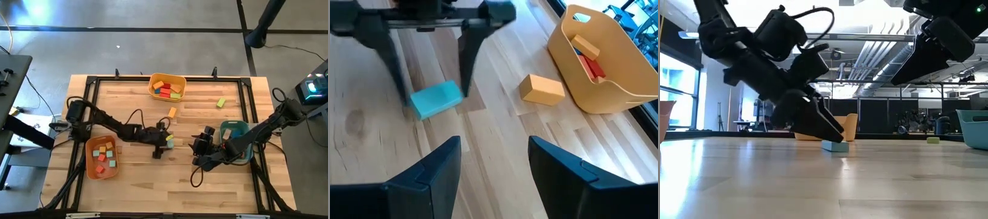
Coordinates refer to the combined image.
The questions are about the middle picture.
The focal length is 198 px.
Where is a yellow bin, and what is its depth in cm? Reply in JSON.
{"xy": [596, 86], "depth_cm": 29.8}
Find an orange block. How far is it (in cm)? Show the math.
Pixel: (541, 89)
Opposite edges: (519, 85), (565, 95)
Span in pixels = √((565 − 519)² + (95 − 85)²) = 47 px
True span ≈ 6.9 cm
Depth = focal length × true span / span in pixels = 198 × 6.9 / 47 = 29.1 cm
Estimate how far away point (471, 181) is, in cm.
21.2
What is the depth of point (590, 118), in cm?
34.2
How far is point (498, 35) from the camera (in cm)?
36.6
